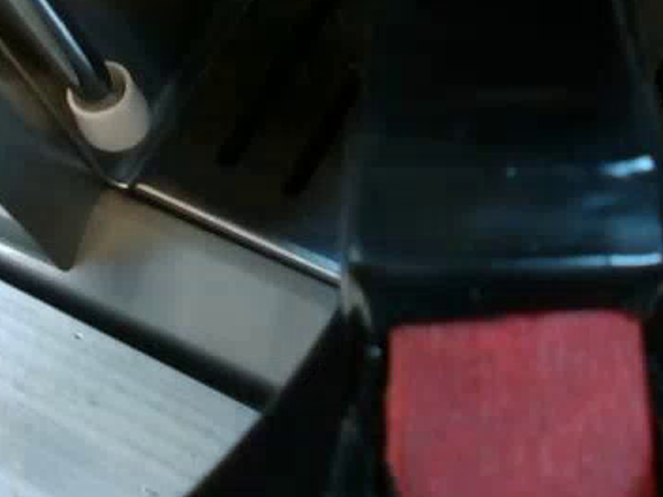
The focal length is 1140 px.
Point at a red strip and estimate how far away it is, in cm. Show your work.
Location: (518, 415)
Edge pixels: (387, 423), (650, 423)
Apparent size = 650 - 387 = 263 px
Real size ~ 1.9 cm
Depth = focal length * real size / apparent size = 1140 * 1.9 / 263 = 8.2 cm
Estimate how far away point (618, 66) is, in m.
0.093
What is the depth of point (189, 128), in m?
0.253
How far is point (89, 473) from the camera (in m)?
0.224
